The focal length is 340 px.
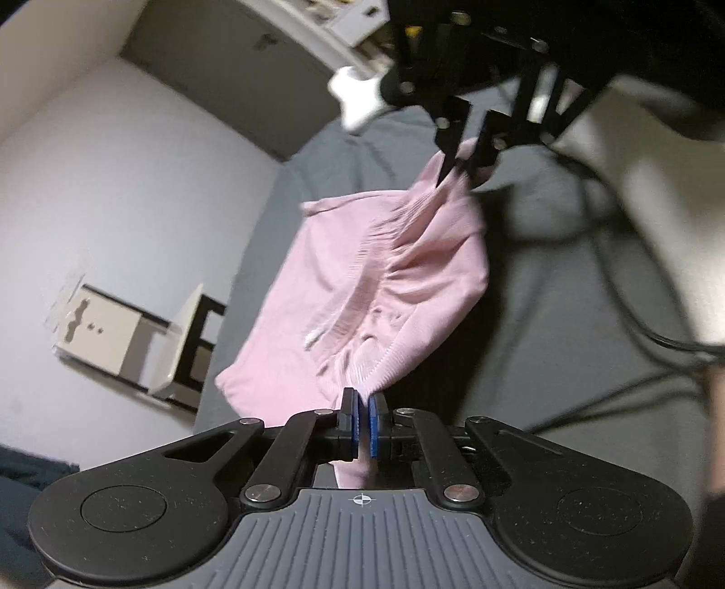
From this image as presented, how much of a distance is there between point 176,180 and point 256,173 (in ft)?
2.137

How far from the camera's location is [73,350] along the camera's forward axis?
1090 mm

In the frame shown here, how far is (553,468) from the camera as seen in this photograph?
0.066m

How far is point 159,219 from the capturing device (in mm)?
1613

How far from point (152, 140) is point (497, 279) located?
2.241 metres

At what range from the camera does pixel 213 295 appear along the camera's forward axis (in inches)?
69.64

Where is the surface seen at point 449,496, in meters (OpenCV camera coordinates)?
(0.019, 0.036, 0.062)

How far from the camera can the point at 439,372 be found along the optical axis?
0.254 m

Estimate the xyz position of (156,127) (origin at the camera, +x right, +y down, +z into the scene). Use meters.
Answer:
(-1.303, -1.232, 1.674)

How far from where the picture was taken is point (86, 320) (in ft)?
3.862

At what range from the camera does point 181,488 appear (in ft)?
0.192

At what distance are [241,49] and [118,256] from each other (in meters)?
1.512

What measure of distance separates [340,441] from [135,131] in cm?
233.3

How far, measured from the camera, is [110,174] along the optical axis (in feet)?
4.641

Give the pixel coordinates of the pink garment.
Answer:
(363, 281)

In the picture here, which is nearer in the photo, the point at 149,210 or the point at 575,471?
the point at 575,471

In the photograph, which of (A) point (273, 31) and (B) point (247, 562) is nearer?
(B) point (247, 562)
